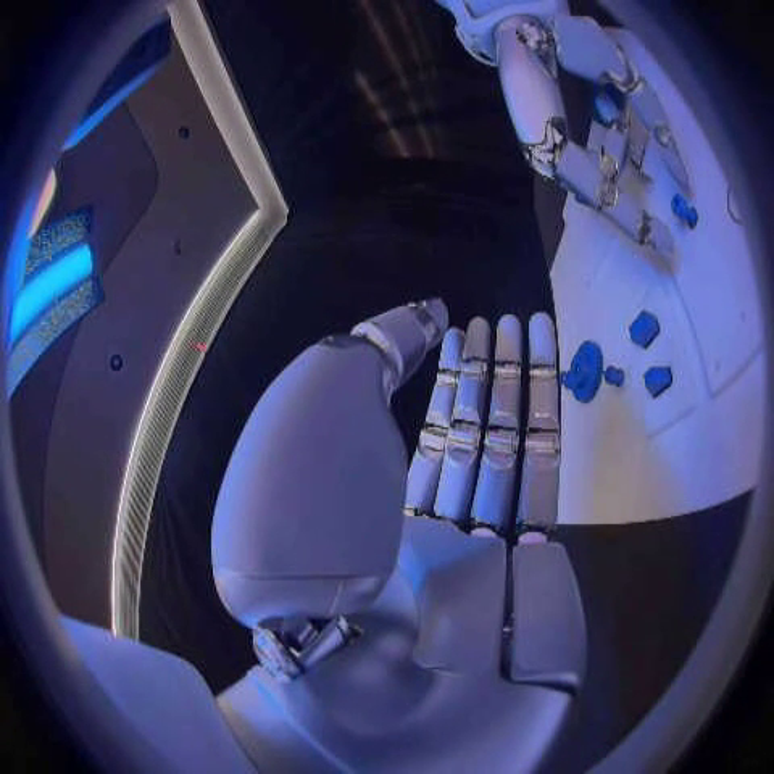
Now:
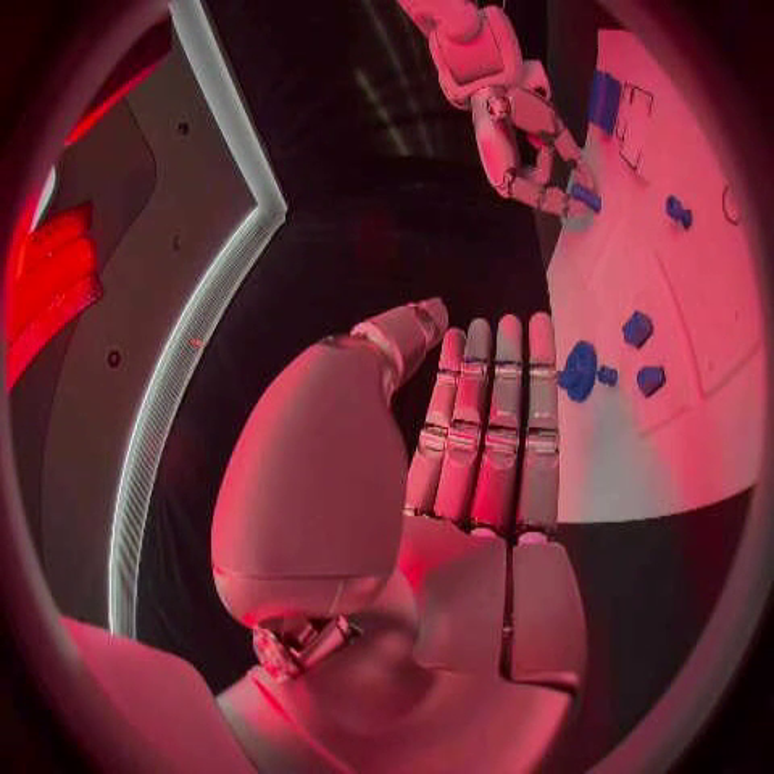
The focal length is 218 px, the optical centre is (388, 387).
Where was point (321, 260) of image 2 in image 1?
[322, 263]
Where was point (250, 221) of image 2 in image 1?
[251, 225]
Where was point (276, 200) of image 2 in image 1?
[277, 203]
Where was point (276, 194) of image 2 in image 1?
[277, 197]
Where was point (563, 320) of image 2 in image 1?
[568, 319]
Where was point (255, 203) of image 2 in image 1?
[256, 207]
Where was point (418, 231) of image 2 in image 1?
[419, 232]
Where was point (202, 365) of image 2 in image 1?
[203, 368]
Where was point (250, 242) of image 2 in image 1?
[251, 245]
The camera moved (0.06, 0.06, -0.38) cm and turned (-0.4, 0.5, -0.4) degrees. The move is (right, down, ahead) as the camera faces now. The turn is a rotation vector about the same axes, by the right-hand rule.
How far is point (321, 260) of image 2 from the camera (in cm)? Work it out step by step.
Match in image 1: (322, 263)
Lens distortion: too large to triangulate
Depth ≈ 113.6 cm
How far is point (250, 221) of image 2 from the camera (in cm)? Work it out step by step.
Match in image 1: (251, 225)
Lens distortion: too large to triangulate
Depth ≈ 137.4 cm
